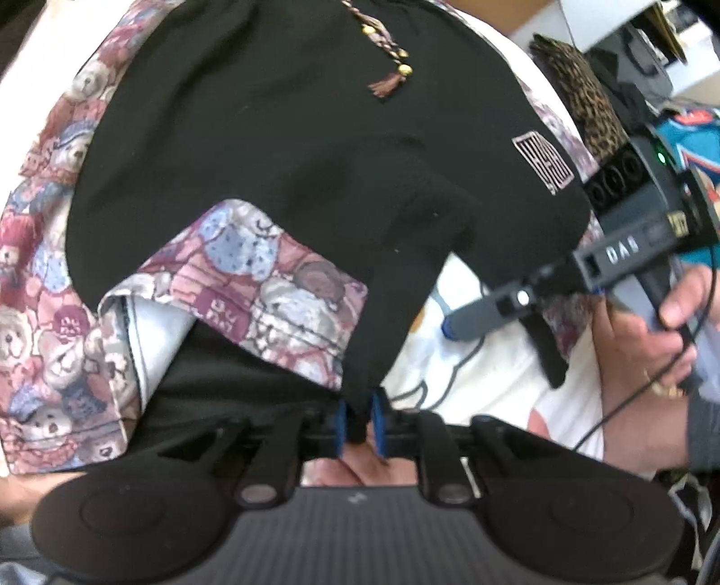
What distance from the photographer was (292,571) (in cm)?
4.2

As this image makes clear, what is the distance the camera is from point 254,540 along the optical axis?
0.048m

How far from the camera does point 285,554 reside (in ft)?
0.149

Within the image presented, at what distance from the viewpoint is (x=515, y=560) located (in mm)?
39

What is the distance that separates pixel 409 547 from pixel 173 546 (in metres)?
0.042

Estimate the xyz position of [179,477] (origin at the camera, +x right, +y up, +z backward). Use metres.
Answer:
(-0.040, -0.037, -0.063)

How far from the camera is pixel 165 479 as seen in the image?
6.1 cm

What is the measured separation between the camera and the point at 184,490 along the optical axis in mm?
58

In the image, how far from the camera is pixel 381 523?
0.177 ft

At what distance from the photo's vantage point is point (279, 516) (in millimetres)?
55

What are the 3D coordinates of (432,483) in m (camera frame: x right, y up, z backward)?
(0.017, -0.036, -0.064)

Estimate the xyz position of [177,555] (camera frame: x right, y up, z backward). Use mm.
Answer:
(-30, -41, -40)

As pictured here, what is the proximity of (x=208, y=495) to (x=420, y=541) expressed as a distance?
0.145 feet

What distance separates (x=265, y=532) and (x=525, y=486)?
55 millimetres

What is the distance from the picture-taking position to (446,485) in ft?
0.206

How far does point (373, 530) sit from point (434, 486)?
1.8cm
